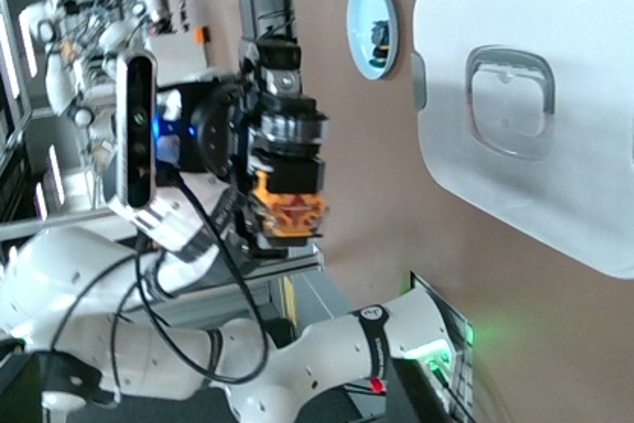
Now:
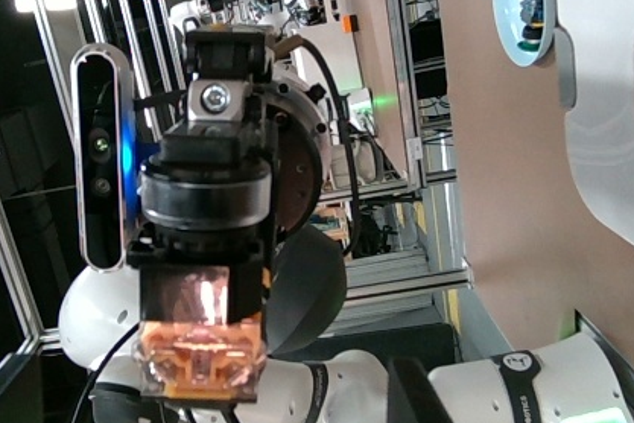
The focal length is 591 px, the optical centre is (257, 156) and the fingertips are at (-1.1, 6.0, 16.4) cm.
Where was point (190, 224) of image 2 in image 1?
[291, 141]
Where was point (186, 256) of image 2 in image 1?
[284, 159]
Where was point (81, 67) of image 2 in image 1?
[130, 65]
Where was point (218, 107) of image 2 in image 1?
[287, 85]
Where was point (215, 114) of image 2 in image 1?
[287, 89]
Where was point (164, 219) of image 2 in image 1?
[279, 139]
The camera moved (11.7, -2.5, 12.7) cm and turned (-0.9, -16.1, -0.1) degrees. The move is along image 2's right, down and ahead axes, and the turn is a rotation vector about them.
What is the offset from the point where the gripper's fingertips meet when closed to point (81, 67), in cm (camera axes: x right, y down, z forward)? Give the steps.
Match in image 1: (130, 65)
Lens distortion: small
Without the rotation = (130, 65) rotated by (0.9, 16.1, 0.1) degrees = (298, 57)
Parallax in x = 298 - 81 = 217 px
Pixels from centre = 298 - 257 = 41 px
Depth = (focal length * move right - pixels from centre * move ahead) / parallax = (591 * 11.7 - 41 * 12.7) / 217 = (6914.7 - 520.7) / 217 = 6394 / 217 = 29.5 cm
Right of the camera = (x - centre x) * depth / focal length = (81 - 257) * 29.5 / 591 = -8.8 cm
Down from the camera = (y - centre y) * depth / focal length = (67 - 156) * 29.5 / 591 = -4.4 cm
Offset = (right, down, depth) - fingertips = (-8.8, -4.4, 29.5) - (-1.1, 6.0, 16.4) = (-7.7, -10.4, 13.1) cm
Between the fingers? no
